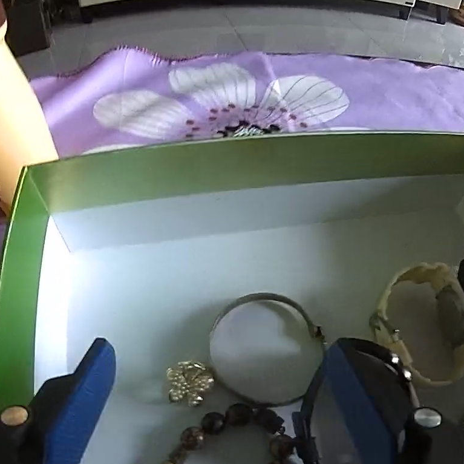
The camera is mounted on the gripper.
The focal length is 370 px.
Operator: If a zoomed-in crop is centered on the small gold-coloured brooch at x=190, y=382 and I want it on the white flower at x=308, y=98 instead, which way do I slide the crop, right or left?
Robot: right
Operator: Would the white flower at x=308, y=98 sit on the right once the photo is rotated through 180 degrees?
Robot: no
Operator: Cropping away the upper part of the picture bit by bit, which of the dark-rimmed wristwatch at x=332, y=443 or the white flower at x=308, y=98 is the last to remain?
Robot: the dark-rimmed wristwatch
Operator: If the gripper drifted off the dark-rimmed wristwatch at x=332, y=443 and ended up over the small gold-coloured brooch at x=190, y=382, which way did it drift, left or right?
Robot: left
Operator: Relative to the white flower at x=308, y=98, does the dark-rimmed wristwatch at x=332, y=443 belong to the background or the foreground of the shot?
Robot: the foreground
